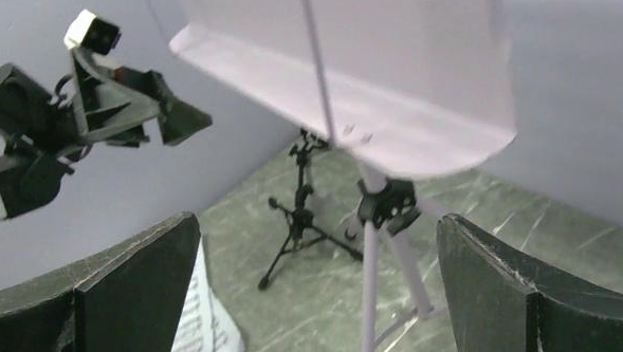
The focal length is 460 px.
Kindly provide the distance between the spot at pixel 89,278 and the spot at pixel 420,188.
(a) 734 millimeters
(b) 470 millimeters
-> a
For this image, is the camera closer to the spot at pixel 420,188 or not, when compared with the spot at pixel 519,350?
(a) No
(b) Yes
-> a
Estimate the camera's range to the spot at pixel 495,38.
(a) 159 millimeters
(b) 463 millimeters
(c) 271 millimeters
(d) 790 millimeters
-> a
